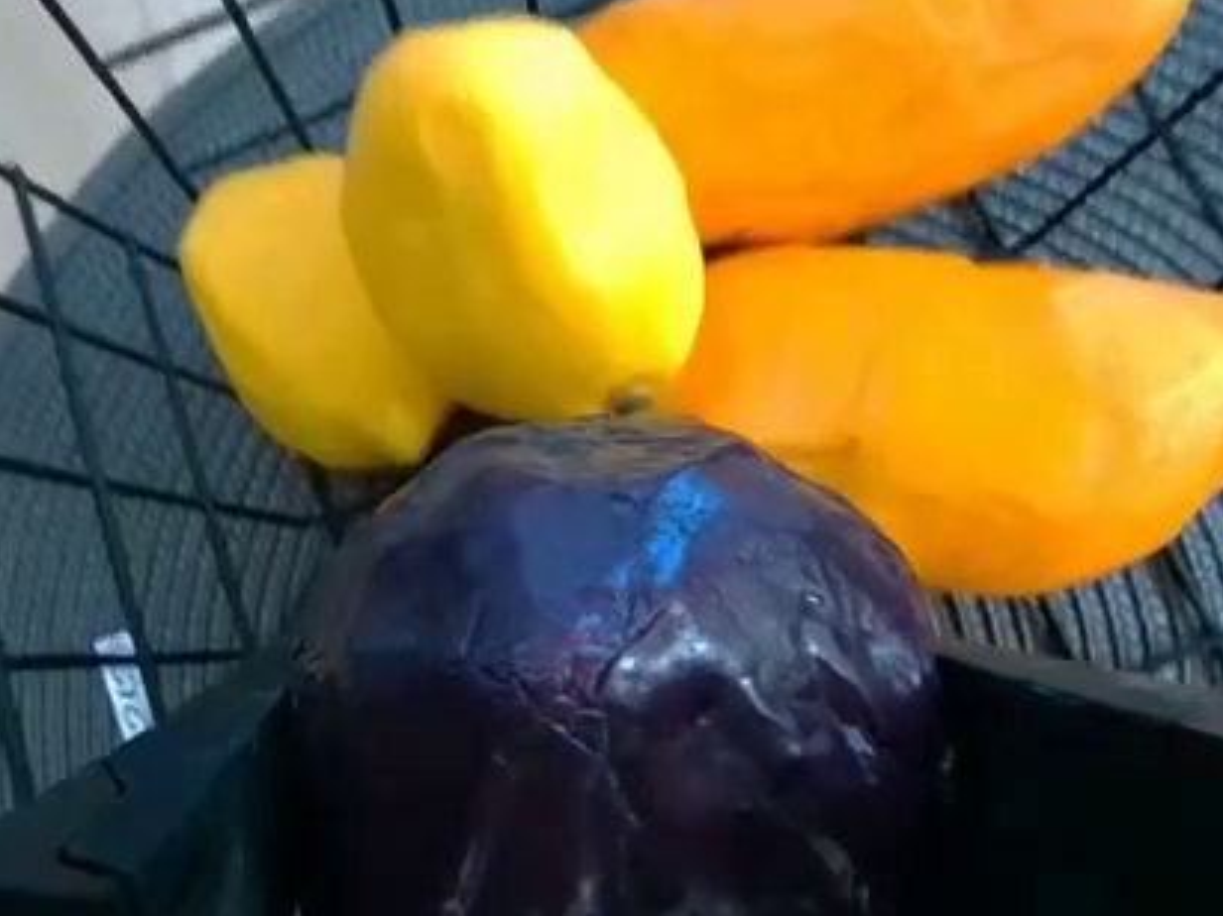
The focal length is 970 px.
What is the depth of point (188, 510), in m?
0.21
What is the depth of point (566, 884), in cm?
7.0
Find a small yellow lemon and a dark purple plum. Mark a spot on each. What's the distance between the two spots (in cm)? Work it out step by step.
Small yellow lemon: at (337, 397), depth ≈ 17.1 cm
Dark purple plum: at (623, 718), depth ≈ 7.1 cm
Gap across the image ≈ 5.1 cm
Depth gap = 17.1 − 7.1 = 10.0 cm
Straight-line distance = √(gap across the image² + depth gap²) = √(5.1² + 10.0²) = 11.2 cm
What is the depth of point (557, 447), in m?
0.09
